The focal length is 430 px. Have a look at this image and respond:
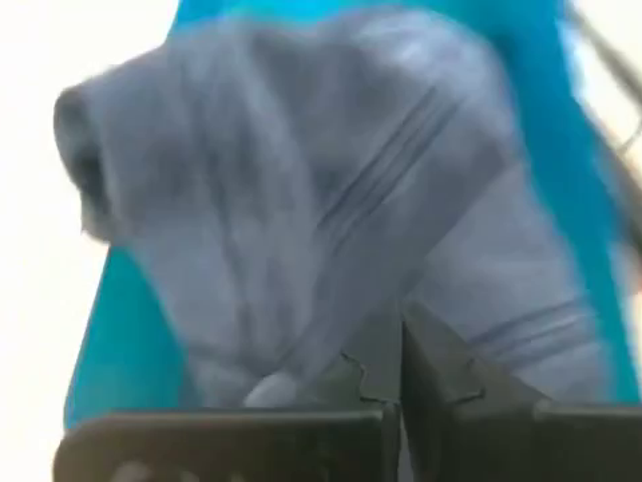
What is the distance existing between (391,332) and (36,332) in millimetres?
198

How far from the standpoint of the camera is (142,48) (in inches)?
11.19

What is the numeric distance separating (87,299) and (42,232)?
4.8 centimetres

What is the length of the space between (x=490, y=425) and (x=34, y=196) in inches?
10.38

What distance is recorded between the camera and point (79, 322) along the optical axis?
214 mm

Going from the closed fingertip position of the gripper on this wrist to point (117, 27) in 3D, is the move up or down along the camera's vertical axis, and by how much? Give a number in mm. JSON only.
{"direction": "up", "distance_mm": 158}

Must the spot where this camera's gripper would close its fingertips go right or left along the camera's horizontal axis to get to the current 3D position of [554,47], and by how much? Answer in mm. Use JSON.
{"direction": "right", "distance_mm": 89}

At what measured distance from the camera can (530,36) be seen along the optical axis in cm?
21.2

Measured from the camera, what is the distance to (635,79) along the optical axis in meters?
1.339

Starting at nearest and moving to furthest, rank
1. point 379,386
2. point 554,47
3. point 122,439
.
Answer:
1. point 122,439
2. point 379,386
3. point 554,47

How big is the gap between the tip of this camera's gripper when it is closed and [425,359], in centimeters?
3.5

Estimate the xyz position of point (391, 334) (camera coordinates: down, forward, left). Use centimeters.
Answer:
(1.8, 8.1, -1.3)

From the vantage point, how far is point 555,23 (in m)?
0.192

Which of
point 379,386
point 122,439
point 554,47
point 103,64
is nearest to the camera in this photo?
point 122,439

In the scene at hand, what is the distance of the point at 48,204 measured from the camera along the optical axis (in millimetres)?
241

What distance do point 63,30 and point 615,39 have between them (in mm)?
1731

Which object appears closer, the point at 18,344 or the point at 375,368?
the point at 375,368

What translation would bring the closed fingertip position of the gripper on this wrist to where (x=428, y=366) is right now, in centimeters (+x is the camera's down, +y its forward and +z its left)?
(0.2, -3.6, 0.1)

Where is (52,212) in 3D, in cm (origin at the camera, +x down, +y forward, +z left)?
(-1.5, 23.9, 14.1)

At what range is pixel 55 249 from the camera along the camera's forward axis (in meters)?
0.230

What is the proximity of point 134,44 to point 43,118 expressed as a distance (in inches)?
2.83

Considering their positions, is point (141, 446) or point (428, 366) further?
point (428, 366)

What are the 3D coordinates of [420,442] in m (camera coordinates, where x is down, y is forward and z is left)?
(0.037, 0.078, -0.018)

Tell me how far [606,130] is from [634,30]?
5.468 ft

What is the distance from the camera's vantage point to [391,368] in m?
0.068

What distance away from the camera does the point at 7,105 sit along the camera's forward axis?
10.60 inches

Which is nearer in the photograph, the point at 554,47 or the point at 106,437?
the point at 106,437
